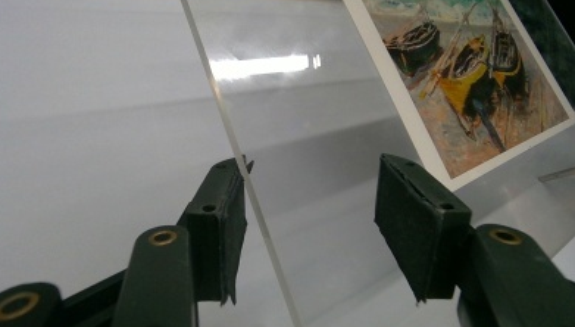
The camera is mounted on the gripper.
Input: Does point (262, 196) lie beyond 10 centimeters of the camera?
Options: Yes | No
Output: Yes
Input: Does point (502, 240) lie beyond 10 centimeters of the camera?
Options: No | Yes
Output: No
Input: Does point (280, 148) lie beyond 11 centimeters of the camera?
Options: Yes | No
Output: Yes
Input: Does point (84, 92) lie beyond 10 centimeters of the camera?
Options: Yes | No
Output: Yes
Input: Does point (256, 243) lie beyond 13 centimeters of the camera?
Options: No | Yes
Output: Yes
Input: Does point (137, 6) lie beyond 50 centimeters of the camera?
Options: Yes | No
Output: No
